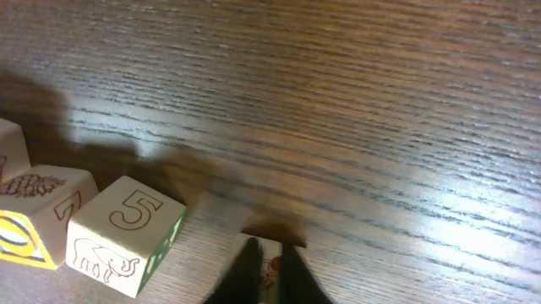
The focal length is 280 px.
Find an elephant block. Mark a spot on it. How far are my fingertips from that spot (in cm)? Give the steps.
Where the fingertips would meet: at (267, 251), depth ≈ 9.5 cm
Elephant block: at (124, 227), depth ≈ 10.0 cm
Ahead = object depth − fingertip depth = 10.0 − 9.5 = 0.5 cm
Right of the fingertips ≈ -5.2 cm
Down from the fingertips ≈ -0.7 cm
Total distance = √(ahead² + right² + down²) = √(0.5² + (-5.2)² + (-0.7)²) = 5.3 cm
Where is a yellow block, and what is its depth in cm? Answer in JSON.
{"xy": [23, 250], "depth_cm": 10.9}
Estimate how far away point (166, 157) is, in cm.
11.1
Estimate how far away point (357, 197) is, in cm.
10.0
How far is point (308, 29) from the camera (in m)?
0.078
